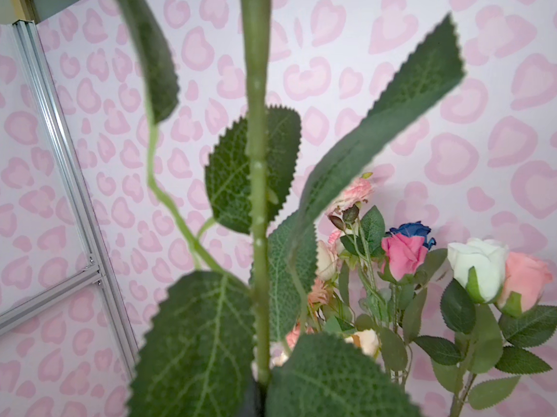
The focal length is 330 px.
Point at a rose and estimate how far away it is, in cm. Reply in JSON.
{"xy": [480, 255], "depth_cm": 30.5}
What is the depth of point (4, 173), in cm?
68.6
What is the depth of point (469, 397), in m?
0.343
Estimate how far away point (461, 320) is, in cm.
32.2
